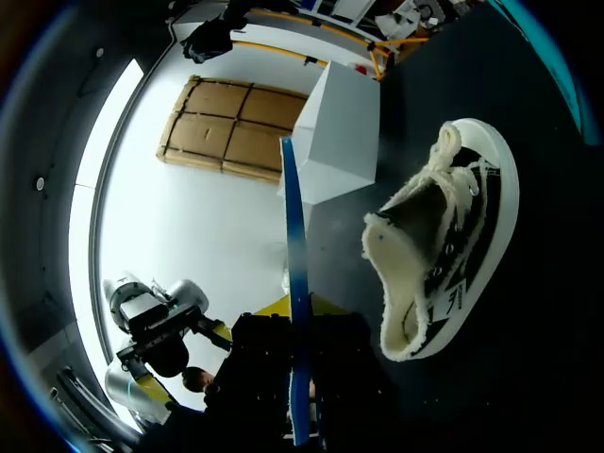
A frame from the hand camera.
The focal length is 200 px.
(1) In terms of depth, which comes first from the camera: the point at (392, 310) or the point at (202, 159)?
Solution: the point at (392, 310)
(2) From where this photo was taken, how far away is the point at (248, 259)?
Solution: about 1.48 meters
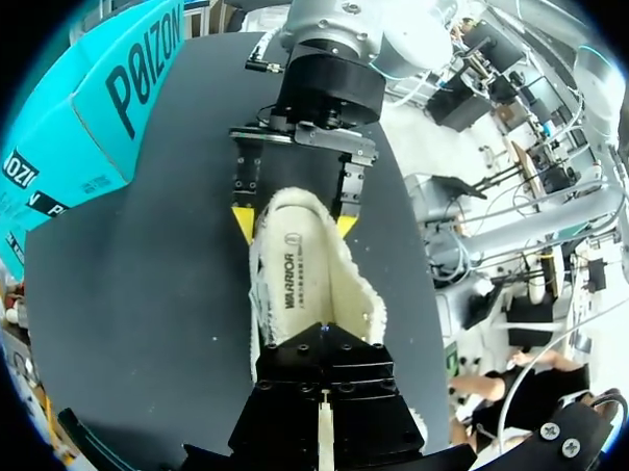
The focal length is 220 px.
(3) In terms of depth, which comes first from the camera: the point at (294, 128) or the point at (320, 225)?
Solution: the point at (294, 128)
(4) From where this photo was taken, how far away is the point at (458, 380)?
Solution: about 0.90 meters
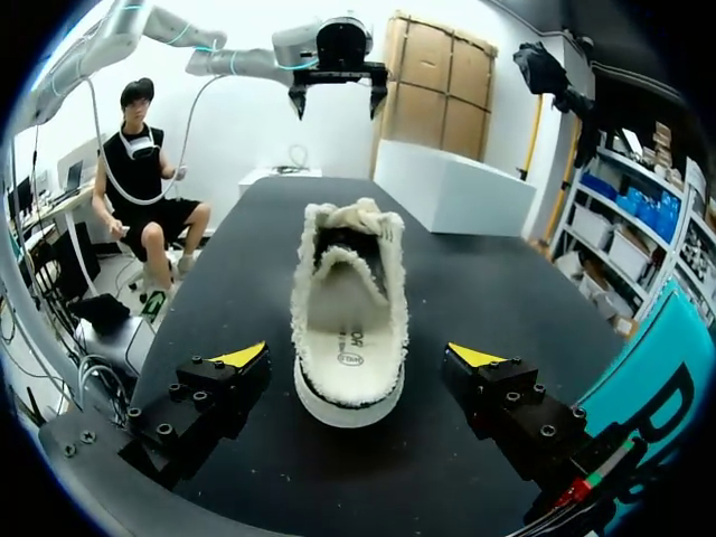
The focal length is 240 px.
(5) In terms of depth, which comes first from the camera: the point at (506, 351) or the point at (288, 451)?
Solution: the point at (288, 451)
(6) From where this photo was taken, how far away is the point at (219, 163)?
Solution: about 1.29 meters
